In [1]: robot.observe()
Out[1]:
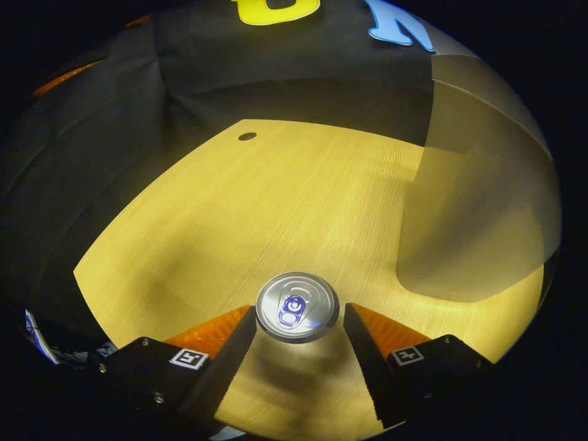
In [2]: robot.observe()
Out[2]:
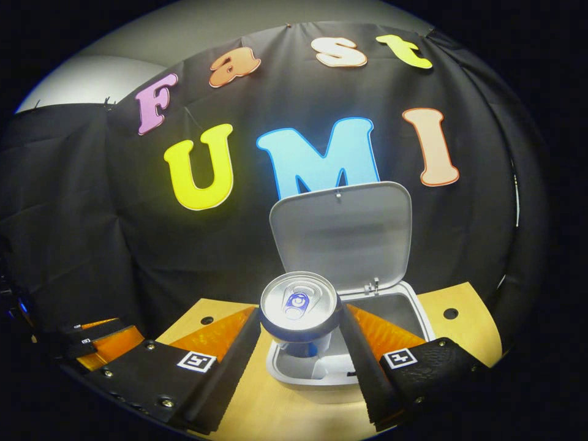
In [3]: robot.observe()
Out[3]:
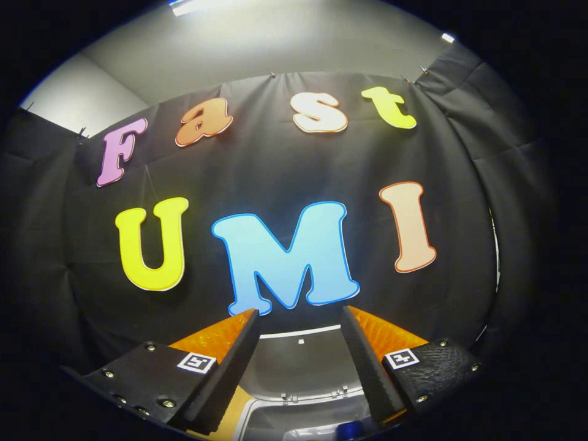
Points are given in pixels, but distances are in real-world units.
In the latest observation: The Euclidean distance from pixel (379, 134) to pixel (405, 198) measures 25.9 centimetres.
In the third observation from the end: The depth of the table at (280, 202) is 31.7 centimetres.
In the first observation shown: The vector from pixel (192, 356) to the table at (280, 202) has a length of 27.9 centimetres.
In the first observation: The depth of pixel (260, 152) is 42.9 centimetres.
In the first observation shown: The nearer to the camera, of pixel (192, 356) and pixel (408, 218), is pixel (192, 356).
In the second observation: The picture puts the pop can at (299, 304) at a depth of 12.4 centimetres.
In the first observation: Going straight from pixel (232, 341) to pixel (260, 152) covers 42.8 centimetres.
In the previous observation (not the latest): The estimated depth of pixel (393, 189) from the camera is 23.1 centimetres.
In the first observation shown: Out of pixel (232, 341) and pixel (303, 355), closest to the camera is pixel (232, 341).
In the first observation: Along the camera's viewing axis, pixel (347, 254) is 24.4 centimetres out.
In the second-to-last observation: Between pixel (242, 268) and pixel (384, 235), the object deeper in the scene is pixel (242, 268).
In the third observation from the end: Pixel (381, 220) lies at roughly 27.5 centimetres from the camera.
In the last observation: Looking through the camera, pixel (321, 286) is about 45.9 centimetres away.
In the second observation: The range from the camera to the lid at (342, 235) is 26.7 centimetres.
